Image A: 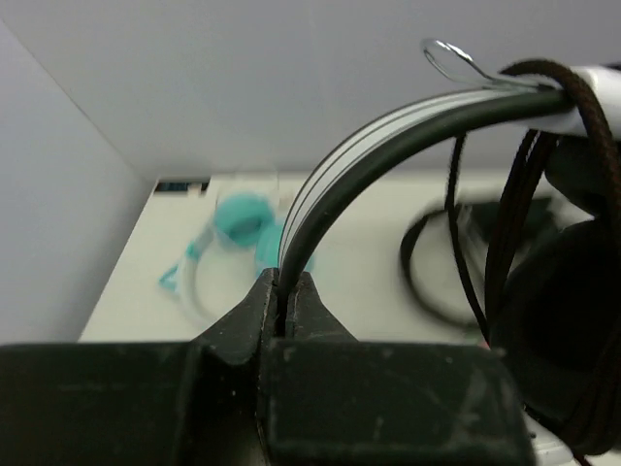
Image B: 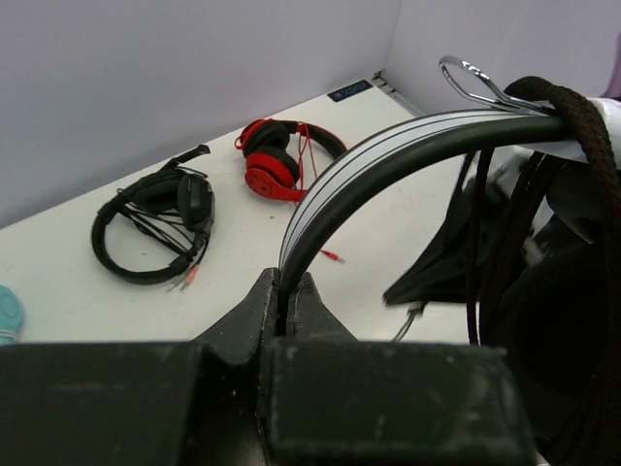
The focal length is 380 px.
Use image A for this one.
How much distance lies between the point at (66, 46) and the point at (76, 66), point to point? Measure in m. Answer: Looks like 0.029 metres.
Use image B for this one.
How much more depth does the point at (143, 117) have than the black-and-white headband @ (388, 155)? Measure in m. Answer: Something like 0.510 metres.
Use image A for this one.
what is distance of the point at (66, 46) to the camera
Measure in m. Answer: The point at (66, 46) sits about 0.486 metres away.
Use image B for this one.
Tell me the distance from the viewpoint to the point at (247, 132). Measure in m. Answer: 0.632 metres from the camera.
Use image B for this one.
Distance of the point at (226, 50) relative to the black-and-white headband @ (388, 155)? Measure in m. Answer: About 0.602 metres apart.
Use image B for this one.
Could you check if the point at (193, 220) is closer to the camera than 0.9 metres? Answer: Yes
